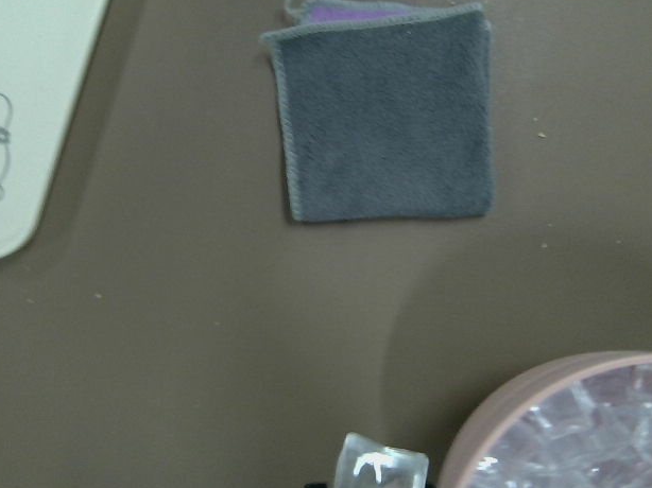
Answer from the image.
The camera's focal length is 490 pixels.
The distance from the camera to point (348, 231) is 30 centimetres.
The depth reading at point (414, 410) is 31 centimetres.
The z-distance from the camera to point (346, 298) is 31 centimetres.
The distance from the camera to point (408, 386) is 31 centimetres.
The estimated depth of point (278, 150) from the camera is 30 centimetres.
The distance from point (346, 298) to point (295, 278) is 3 centimetres.
